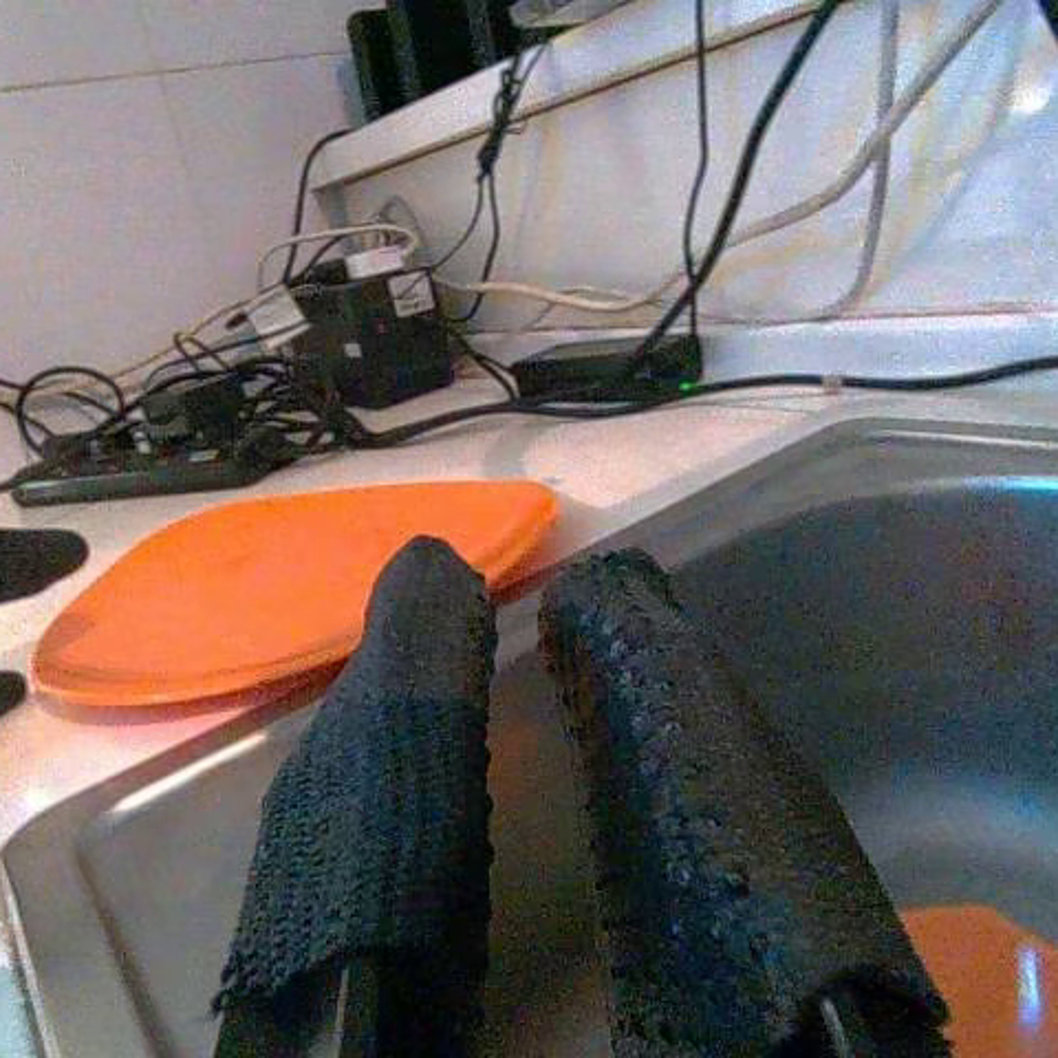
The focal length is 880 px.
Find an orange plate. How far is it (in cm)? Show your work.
Position in the image: (243, 596)
Edge pixels: (33, 657), (555, 503)
Size in the image = √((555 − 33)² + (657 − 503)²) = 544 px
Actual size ≈ 22.7 cm
Depth = focal length × actual size ÷ size in the image = 880 × 22.7 ÷ 544 = 36.7 cm
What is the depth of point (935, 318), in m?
0.46
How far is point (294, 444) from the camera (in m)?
0.66
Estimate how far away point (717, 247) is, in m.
0.47
